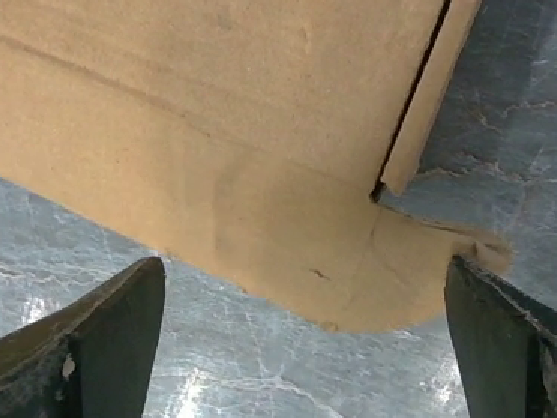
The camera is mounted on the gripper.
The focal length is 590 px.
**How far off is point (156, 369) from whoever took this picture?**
0.238 metres.

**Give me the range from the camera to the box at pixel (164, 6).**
0.146 metres.

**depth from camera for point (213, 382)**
0.230 metres.

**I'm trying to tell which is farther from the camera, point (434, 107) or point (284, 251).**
Point (284, 251).

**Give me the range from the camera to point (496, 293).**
0.115 metres.

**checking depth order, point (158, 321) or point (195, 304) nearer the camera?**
Point (158, 321).

